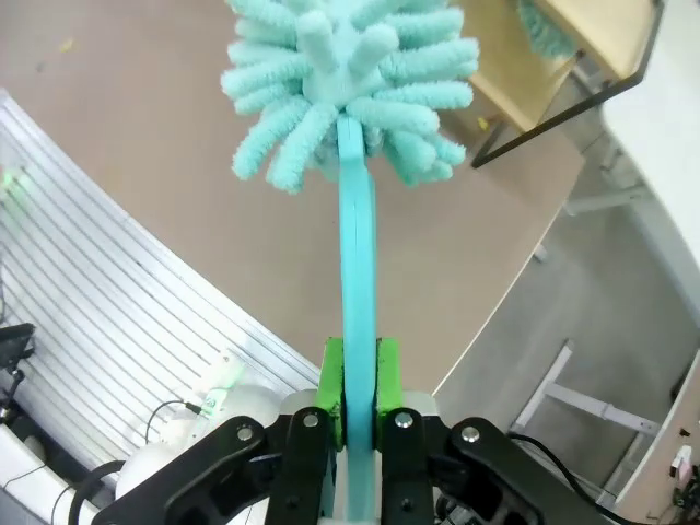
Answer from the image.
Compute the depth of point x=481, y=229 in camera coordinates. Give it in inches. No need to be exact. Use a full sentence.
From the lens, point x=481, y=229 is about 24 in away.
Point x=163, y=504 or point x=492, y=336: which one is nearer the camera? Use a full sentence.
Looking at point x=163, y=504 and point x=492, y=336, the camera sits closer to point x=163, y=504.
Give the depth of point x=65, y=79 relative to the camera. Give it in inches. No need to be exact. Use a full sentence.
The camera sees point x=65, y=79 at a depth of 19 in.
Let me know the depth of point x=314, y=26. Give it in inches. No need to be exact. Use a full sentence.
Along the camera's viewing axis, point x=314, y=26 is 4 in out.
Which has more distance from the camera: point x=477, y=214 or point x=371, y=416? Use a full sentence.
As for point x=371, y=416 and point x=477, y=214, the farther away is point x=477, y=214.
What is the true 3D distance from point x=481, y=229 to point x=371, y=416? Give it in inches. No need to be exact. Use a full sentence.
Taking depth into account, point x=481, y=229 and point x=371, y=416 are 21 in apart.
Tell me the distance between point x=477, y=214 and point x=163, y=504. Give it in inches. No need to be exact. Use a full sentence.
From point x=477, y=214 to point x=163, y=504 it is 24 in.
